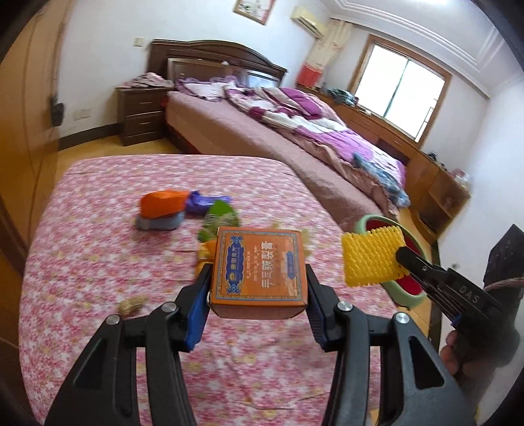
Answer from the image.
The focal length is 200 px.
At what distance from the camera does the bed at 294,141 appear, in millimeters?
About 1095 mm from the camera.

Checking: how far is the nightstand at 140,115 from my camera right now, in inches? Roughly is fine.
It's about 53 in away.

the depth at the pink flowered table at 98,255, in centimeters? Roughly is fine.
I'd estimate 20 cm.

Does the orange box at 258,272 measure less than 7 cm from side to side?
Yep.

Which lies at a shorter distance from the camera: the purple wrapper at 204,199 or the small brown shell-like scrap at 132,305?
I'd say the small brown shell-like scrap.

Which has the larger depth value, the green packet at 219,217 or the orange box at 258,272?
It would be the green packet.

